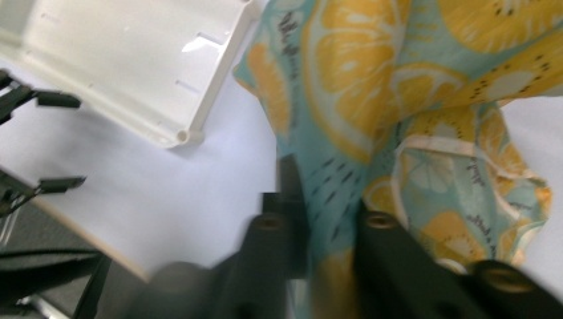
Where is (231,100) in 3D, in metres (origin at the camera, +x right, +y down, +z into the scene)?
(-0.058, -0.069, 0.339)

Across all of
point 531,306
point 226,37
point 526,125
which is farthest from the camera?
point 226,37

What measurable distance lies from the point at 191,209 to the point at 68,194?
0.617 ft

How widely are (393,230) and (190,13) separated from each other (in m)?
0.367

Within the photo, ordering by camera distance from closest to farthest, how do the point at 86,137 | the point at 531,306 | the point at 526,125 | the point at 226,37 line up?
the point at 531,306
the point at 526,125
the point at 226,37
the point at 86,137

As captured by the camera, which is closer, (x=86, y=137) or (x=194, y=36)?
(x=194, y=36)

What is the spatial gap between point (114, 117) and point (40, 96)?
0.075 meters

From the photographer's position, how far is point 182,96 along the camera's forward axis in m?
0.352

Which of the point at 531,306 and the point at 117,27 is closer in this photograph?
the point at 531,306

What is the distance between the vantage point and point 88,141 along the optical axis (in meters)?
0.383

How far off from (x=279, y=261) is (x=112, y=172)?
385mm

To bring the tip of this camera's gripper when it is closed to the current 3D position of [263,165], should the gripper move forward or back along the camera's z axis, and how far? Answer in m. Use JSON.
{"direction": "forward", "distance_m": 0.218}

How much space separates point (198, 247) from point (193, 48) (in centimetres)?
24.1

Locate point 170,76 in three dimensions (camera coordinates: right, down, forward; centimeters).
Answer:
(-13.6, -10.2, 35.5)

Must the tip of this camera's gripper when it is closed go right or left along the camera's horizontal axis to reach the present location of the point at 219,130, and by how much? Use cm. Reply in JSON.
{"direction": "left", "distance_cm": 8.1}

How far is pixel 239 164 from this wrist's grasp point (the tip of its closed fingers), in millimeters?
231

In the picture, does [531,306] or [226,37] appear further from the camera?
[226,37]

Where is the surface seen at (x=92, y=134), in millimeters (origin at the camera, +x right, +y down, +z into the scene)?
(-251, -32, 382)

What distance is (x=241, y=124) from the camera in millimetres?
336

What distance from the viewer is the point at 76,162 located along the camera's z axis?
388mm

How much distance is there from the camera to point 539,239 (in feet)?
0.903

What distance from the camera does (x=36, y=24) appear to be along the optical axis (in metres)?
0.401

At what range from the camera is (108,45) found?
1.233 ft

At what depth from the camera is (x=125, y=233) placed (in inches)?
14.66

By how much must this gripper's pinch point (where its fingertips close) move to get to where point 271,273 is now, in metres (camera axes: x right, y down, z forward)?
(-0.011, 0.016, -0.056)

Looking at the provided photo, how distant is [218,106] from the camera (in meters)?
0.343

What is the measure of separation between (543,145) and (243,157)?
30.1 centimetres
